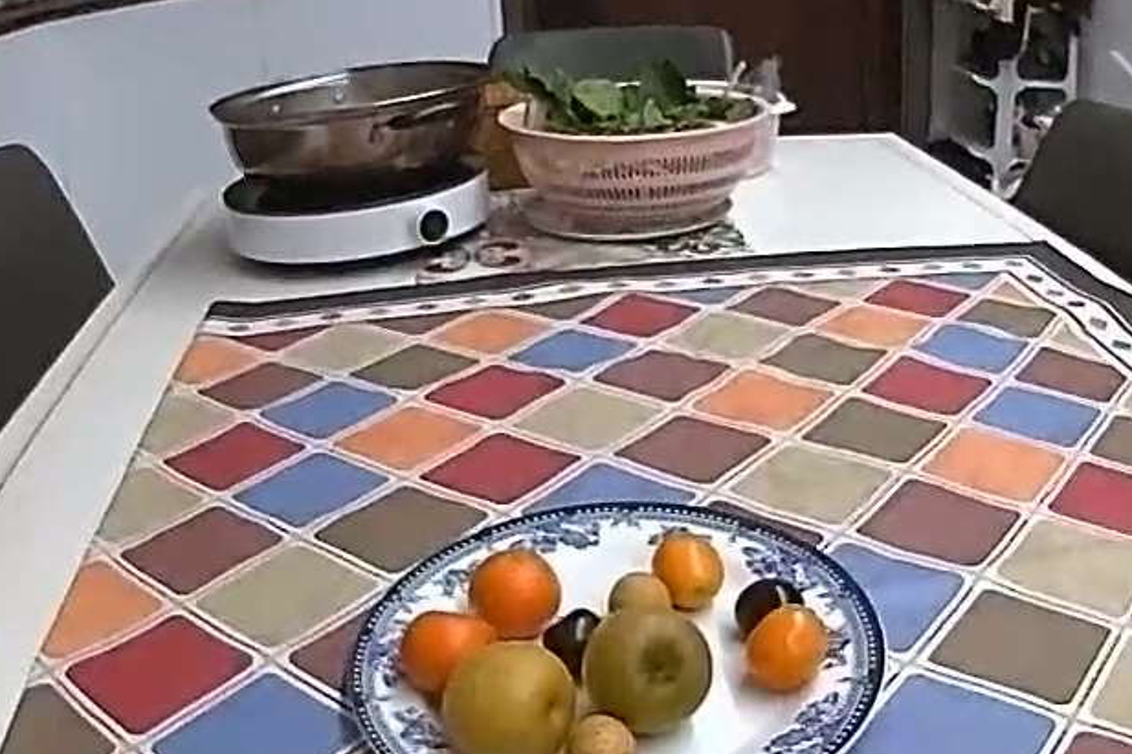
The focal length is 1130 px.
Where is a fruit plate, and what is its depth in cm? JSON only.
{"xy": [749, 747], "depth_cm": 41.7}
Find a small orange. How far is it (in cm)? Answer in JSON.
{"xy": [514, 591], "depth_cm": 47.5}
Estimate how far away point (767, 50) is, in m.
2.536
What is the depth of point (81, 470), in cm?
65.4
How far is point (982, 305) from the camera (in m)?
0.831
